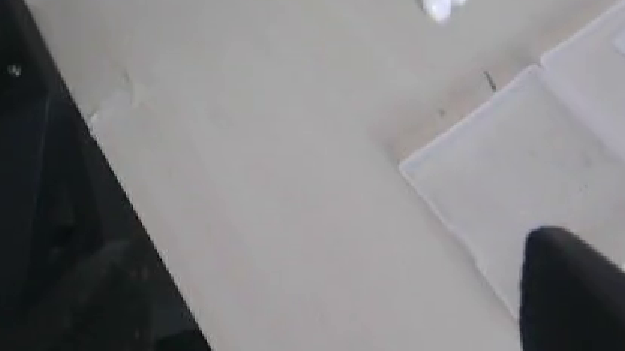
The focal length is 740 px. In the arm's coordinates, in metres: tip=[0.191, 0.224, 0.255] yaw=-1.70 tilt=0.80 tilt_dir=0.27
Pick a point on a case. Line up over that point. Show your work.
Case: pixel (552, 171)
Going straight down, the gripper lands at: (526, 346)
Offset right in the image ≈ 0.020 m
Offset up in the image ≈ 0.085 m
Image right, in the arm's axes = (cos(yaw), sin(yaw)) = (cos(-1.70), sin(-1.70)) = (-0.129, -0.992)
Image up, in the arm's axes = (-sin(yaw), cos(yaw)) = (0.992, -0.129)
Move = offset right × image right + offset up × image up = 0.020 × (-0.129, -0.992) + 0.085 × (0.992, -0.129) = (0.082, -0.031) m
Goal = tip + move = (0.191, 0.224) + (0.082, -0.031) = (0.273, 0.193) m
Distance to move = √(0.082² + (-0.031)²) = 0.088 m
Lined up to begin with (within 0.02 m)? 0.088 ≥ 0.02, so no
